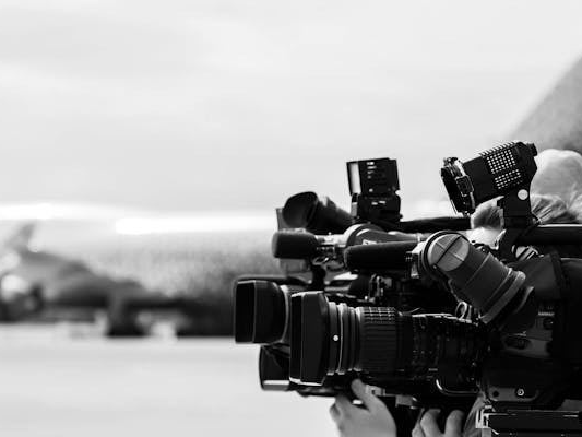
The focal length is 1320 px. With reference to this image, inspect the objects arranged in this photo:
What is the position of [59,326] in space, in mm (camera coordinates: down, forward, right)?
(3941, 48244, -8481)

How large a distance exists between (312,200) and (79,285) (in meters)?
33.0

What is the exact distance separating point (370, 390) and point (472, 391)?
56cm

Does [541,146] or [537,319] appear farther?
[541,146]

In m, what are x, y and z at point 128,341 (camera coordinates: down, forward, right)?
(3.37, 36.20, -4.47)

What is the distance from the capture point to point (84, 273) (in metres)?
36.8

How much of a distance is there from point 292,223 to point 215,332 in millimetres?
33538

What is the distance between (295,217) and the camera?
159 inches

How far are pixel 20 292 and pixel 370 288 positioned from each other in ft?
108

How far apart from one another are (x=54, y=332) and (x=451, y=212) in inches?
1973

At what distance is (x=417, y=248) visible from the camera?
2617mm

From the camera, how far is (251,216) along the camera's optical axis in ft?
126

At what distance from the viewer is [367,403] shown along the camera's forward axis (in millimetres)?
3460

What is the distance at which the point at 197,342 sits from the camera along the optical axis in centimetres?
3783

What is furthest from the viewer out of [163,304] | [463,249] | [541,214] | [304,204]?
[163,304]

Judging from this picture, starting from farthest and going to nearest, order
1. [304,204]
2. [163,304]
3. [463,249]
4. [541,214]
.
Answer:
[163,304] → [304,204] → [541,214] → [463,249]

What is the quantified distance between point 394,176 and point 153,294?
3257 centimetres

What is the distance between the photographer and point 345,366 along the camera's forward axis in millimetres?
2774

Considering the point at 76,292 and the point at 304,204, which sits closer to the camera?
the point at 304,204

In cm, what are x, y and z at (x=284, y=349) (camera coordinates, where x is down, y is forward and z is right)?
(35, 350, -2)

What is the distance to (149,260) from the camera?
3652 cm

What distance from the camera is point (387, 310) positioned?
282 cm

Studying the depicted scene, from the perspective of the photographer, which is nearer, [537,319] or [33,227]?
[537,319]
